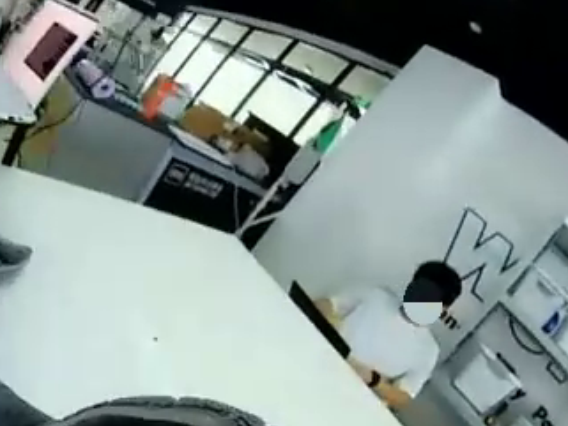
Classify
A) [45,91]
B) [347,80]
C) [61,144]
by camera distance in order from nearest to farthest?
[45,91] → [61,144] → [347,80]

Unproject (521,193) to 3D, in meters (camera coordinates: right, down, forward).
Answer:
(1.729, -0.233, 2.364)

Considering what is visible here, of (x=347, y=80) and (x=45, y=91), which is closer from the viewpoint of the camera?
(x=45, y=91)

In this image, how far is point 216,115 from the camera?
317.9 cm

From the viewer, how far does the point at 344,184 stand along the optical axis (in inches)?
124.68

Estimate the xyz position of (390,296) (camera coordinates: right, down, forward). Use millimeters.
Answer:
(534, 405, 1785)

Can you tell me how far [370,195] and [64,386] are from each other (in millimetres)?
2844

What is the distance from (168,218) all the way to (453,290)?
1.376 metres

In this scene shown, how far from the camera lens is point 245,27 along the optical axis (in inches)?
211.39

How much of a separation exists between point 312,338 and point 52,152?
1742 mm

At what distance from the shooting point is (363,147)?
3.190 m

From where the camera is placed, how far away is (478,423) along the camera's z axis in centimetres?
152.0

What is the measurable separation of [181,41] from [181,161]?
4.386m

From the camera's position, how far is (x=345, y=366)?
3.077ft

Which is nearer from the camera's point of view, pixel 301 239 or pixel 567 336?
pixel 567 336

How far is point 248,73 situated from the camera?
505.6 centimetres

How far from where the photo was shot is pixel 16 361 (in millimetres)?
326

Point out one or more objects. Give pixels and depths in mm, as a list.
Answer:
- tabletop [126, 320]: 537 mm
